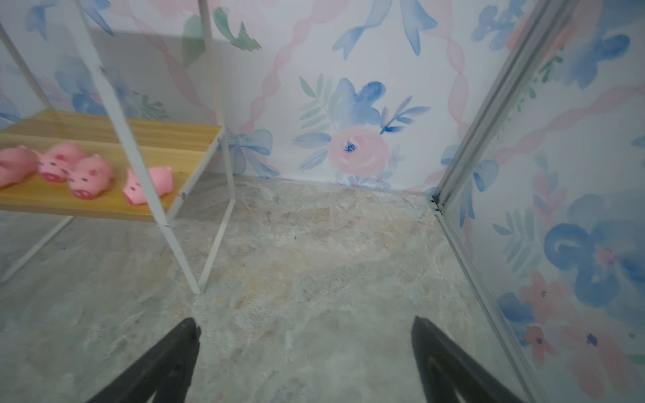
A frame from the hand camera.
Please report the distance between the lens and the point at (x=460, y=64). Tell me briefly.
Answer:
41.9 centimetres, roughly.
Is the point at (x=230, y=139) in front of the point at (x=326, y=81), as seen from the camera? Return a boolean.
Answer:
False
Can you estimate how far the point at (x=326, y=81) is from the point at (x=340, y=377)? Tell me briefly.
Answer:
~46.0 centimetres
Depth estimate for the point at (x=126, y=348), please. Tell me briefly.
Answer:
Depth: 28.6 centimetres.
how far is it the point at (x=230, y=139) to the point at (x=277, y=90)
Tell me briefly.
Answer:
Estimated: 15.6 centimetres.
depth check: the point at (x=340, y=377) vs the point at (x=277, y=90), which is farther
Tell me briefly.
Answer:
Looks like the point at (x=277, y=90).
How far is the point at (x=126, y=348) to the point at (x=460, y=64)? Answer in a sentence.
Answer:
I get 67.1 centimetres.
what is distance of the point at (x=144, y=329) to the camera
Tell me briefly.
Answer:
Roughly 30.3 centimetres.
